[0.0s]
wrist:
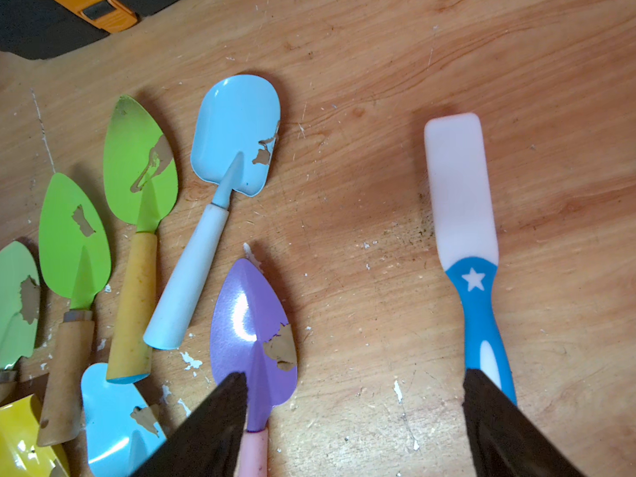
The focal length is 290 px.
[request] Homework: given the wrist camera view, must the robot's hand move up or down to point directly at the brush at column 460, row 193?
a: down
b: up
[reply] b
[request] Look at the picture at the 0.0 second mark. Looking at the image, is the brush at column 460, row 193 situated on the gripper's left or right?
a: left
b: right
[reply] b
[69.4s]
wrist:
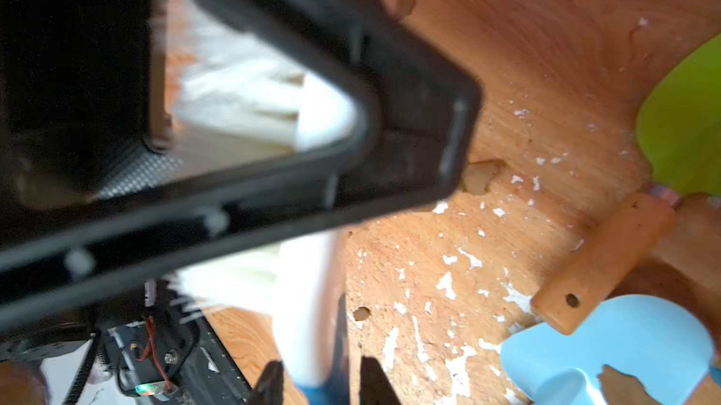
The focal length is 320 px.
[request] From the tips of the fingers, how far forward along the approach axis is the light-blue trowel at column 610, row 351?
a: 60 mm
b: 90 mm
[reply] a
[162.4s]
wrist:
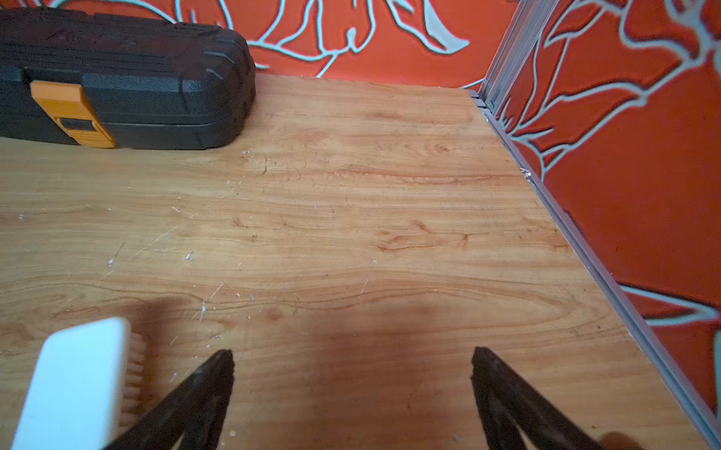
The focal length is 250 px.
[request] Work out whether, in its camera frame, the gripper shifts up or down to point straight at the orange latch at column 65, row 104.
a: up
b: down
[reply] a
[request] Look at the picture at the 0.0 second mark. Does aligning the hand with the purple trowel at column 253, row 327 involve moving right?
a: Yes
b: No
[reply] b
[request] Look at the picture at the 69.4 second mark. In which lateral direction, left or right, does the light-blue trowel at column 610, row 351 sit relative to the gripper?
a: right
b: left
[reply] a
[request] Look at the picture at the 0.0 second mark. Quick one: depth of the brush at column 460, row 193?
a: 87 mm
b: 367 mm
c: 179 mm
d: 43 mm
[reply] c
